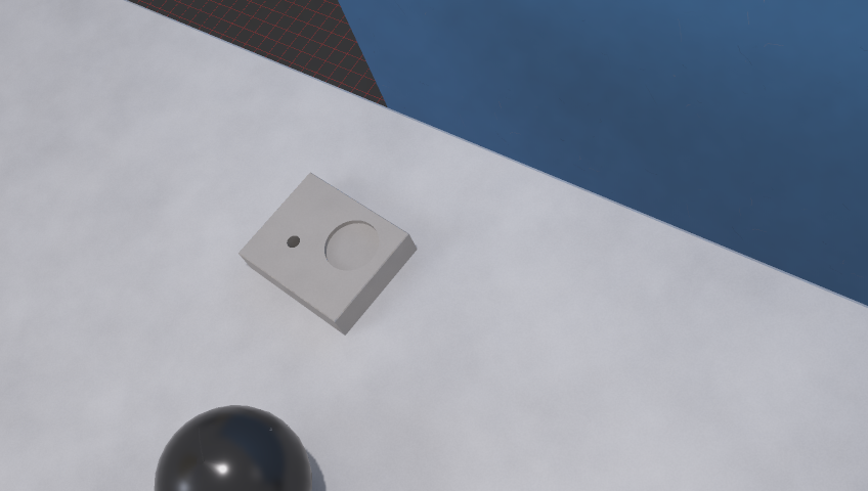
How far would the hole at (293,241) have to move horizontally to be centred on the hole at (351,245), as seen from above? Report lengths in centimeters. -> 3.2 centimeters
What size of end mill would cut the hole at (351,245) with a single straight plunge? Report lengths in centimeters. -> 2.8 centimeters
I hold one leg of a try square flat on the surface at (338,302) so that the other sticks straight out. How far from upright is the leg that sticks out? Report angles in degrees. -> 0 deg
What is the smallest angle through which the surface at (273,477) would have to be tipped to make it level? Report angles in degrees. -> 52 deg
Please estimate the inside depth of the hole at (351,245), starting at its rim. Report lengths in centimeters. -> 0.3 centimeters
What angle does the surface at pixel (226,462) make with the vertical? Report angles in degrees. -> 69 deg
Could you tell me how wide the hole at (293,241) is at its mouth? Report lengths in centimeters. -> 0.7 centimeters
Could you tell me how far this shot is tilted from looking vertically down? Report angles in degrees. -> 32 deg
